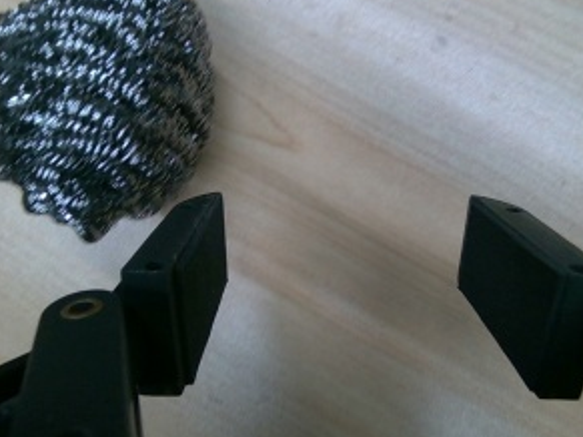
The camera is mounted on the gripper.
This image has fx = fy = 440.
Query: How much distance separates the camera from the steel wool ball at (99, 99)?
1) 5.3 cm
2) 3.1 cm
3) 9.0 cm
Result: 3) 9.0 cm
Query: Where along the depth axis is the spot at (239, 79), counting from the camera?
1) 7.1 cm
2) 13.3 cm
Result: 2) 13.3 cm
Query: For this photo, is the spot at (295, 59) or the spot at (7, 39) closer to the camera?
1) the spot at (7, 39)
2) the spot at (295, 59)
Result: 1) the spot at (7, 39)
Query: Estimate the distance that separates the spot at (7, 39) and the steel wool ball at (99, 99).
1) 2.3 cm
2) 3.8 cm
Result: 1) 2.3 cm
Query: Please estimate how far the spot at (335, 321) lies from the spot at (373, 65).
1) 4.7 cm
2) 7.7 cm
Result: 2) 7.7 cm
Query: Find the depth of the spot at (373, 65).
1) 36.6 cm
2) 21.7 cm
3) 12.9 cm
4) 7.6 cm
Result: 3) 12.9 cm
Query: depth from camera for the spot at (257, 377)
1) 64.2 cm
2) 13.2 cm
3) 22.4 cm
4) 37.9 cm
Result: 2) 13.2 cm
